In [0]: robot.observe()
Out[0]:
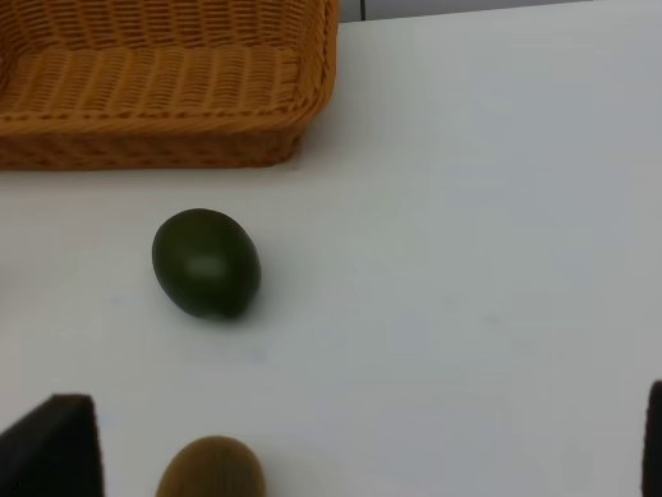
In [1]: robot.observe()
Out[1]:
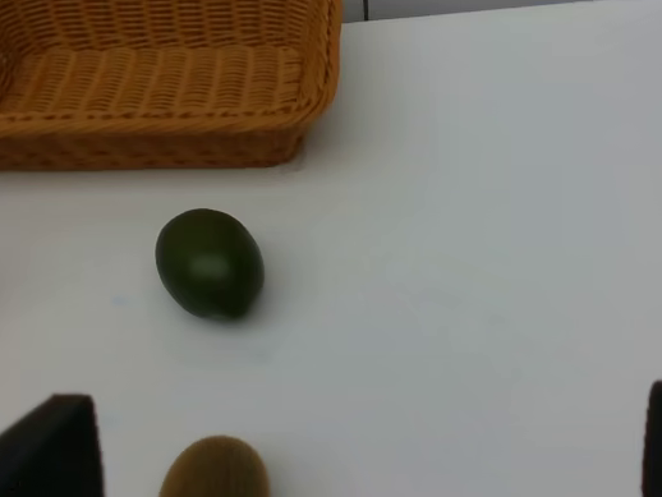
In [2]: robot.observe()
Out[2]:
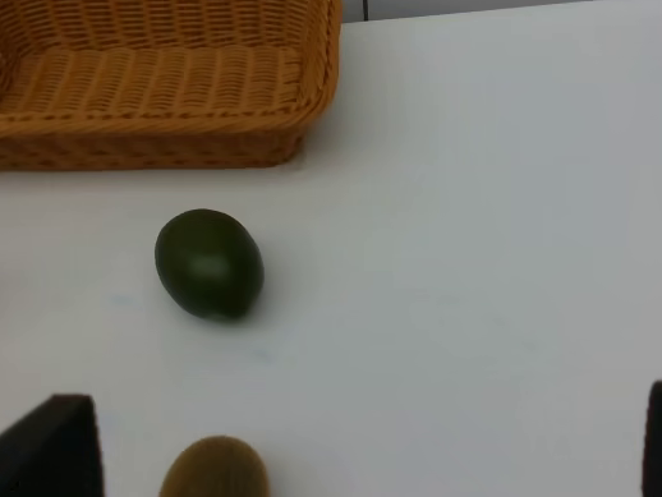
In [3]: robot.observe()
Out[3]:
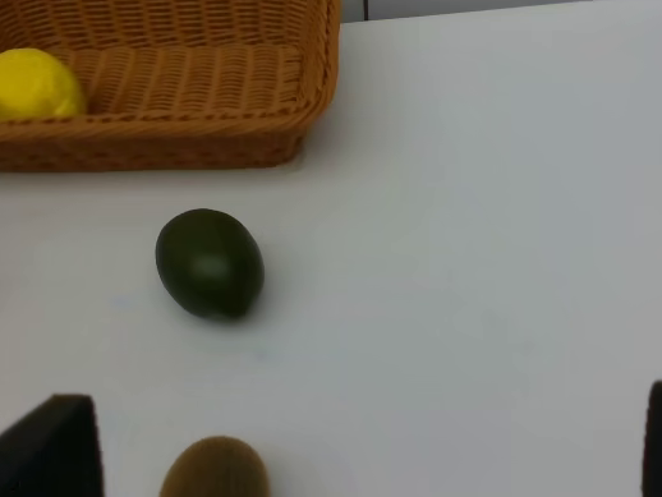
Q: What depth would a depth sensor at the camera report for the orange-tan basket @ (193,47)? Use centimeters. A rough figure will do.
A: 67
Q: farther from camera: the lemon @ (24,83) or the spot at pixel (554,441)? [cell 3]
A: lemon @ (24,83)
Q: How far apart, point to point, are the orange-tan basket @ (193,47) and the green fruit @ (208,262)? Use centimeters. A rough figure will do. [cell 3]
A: 30
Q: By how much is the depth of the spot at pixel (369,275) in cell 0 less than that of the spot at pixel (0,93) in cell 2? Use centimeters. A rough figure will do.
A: 15
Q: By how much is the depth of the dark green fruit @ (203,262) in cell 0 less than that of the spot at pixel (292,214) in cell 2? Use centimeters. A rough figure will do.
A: 10
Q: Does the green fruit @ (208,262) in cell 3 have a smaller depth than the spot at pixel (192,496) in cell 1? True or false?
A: false
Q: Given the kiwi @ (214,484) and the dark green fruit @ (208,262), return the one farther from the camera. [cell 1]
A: dark green fruit
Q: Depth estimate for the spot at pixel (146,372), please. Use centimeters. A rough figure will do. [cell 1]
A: 45
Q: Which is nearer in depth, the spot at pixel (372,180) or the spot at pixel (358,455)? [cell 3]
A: spot at pixel (358,455)
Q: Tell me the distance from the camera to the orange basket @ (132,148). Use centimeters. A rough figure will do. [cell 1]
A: 53
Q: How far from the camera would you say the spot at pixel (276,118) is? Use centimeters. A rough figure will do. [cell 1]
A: 50
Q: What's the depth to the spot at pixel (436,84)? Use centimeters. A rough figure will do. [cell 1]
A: 62
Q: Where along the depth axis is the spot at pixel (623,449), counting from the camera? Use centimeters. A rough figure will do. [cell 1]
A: 40
